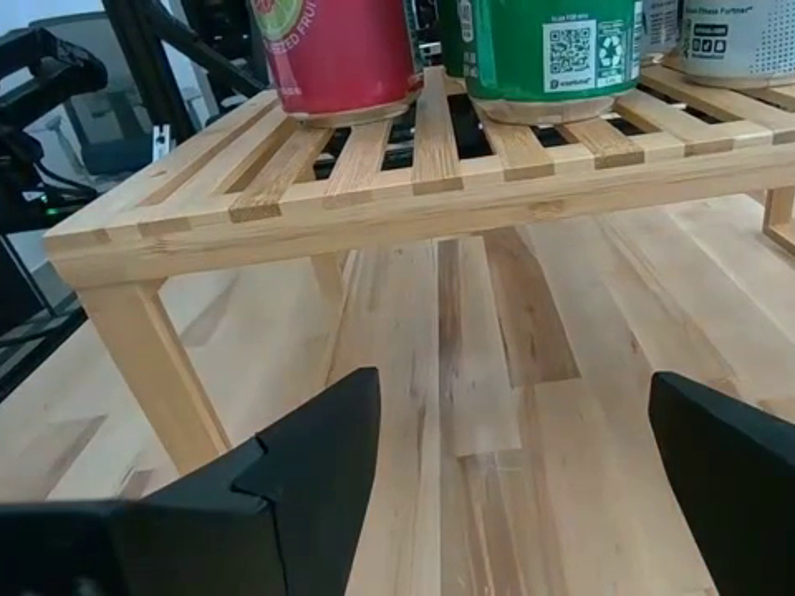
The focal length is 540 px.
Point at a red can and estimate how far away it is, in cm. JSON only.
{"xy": [338, 52], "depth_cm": 21.1}
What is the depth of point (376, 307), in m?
0.43
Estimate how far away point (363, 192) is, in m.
0.16
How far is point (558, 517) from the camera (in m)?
0.25
